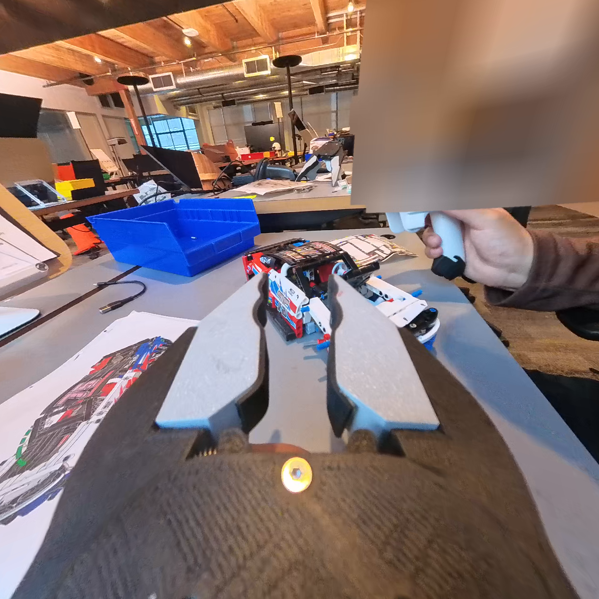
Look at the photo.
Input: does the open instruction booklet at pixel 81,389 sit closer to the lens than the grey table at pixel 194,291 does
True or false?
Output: true
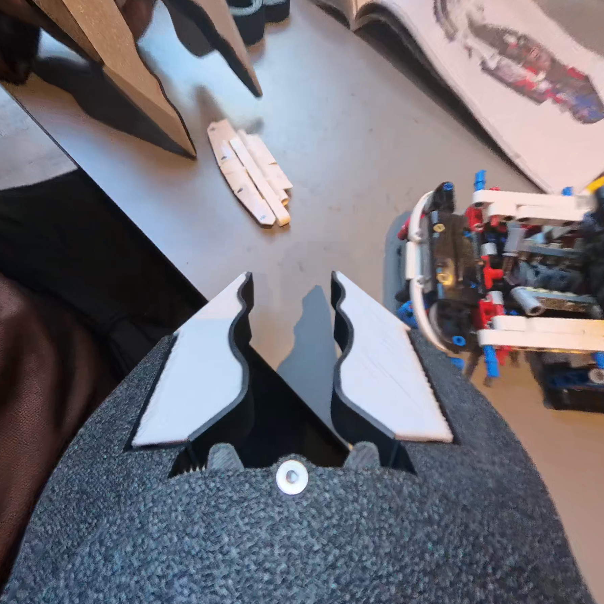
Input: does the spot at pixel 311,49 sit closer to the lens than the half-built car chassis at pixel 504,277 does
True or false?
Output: false
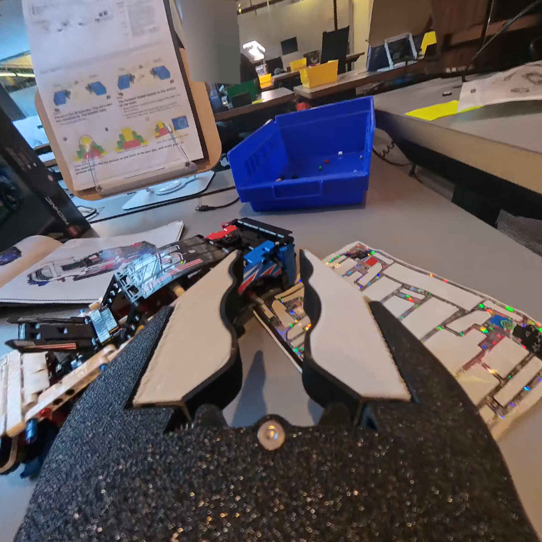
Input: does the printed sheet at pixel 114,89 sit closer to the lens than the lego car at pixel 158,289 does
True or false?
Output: false
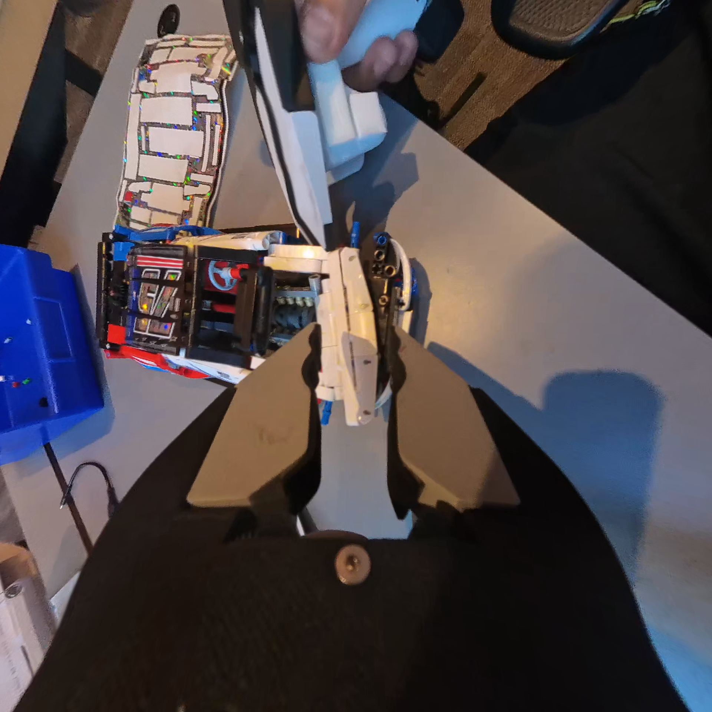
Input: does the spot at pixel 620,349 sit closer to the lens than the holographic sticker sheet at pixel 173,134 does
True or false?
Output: true
